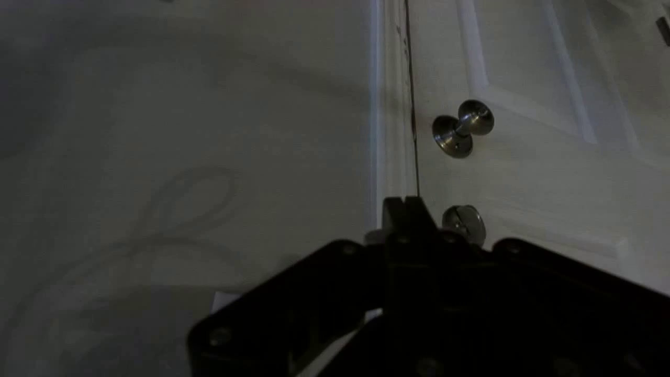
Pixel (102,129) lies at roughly 342 mm from the camera.
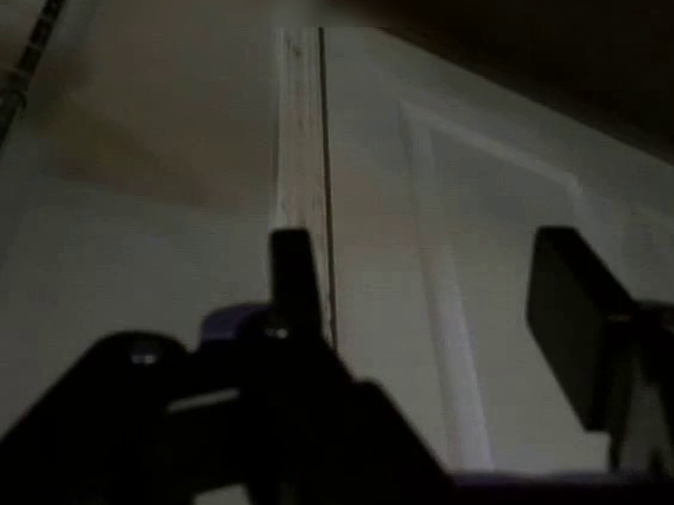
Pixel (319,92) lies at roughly 1064 mm from the camera.
